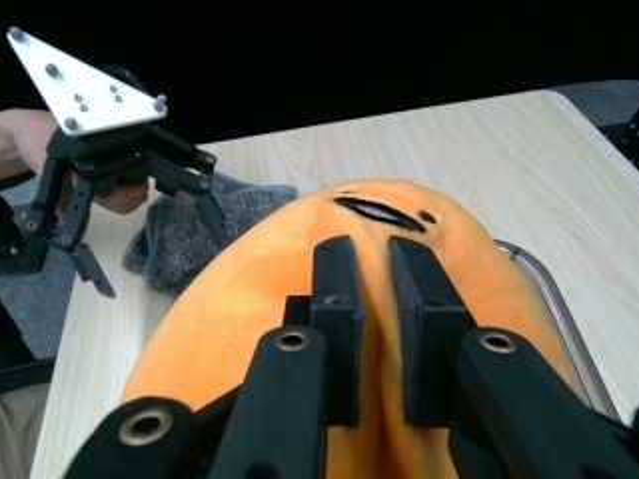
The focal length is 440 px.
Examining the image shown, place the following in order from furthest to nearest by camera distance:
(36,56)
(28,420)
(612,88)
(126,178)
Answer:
(612,88), (28,420), (126,178), (36,56)

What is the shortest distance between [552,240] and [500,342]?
0.399m

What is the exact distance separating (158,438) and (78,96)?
0.274 meters

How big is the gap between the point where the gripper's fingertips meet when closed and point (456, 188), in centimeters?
38.7

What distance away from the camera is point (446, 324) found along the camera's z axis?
72 mm

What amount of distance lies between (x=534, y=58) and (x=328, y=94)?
0.622 m

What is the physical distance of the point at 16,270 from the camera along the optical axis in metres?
1.294

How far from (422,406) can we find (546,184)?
0.459 m

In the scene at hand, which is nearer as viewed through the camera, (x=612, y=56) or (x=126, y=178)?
(x=126, y=178)

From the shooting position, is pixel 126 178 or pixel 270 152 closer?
pixel 126 178

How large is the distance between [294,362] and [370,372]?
0.082 ft

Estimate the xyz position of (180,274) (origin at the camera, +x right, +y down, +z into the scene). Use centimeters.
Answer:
(-12.3, 3.1, 38.7)

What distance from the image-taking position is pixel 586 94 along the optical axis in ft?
5.259

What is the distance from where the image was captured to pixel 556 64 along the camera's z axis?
128.8 centimetres

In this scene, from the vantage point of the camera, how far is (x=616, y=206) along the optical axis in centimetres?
43.7

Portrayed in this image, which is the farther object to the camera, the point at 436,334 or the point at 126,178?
the point at 126,178

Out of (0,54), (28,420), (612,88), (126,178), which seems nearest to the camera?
(126,178)

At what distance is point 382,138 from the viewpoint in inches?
20.95

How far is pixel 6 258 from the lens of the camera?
4.340 feet

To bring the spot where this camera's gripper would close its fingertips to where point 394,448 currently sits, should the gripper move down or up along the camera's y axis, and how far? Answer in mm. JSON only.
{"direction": "down", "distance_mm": 32}

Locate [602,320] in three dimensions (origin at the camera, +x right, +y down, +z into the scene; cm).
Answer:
(23.7, 6.8, 35.9)

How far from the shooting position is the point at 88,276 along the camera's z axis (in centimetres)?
29.6

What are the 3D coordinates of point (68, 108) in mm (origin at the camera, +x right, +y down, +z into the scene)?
(-152, -80, 264)

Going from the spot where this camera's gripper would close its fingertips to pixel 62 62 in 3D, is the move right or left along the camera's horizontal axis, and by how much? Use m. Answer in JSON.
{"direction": "left", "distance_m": 0.167}

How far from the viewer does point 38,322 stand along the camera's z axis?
1.188 m

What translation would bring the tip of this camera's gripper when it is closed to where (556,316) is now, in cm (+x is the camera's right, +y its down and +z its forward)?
(11.4, 3.4, 11.3)

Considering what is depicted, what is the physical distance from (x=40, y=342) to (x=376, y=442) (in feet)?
4.344
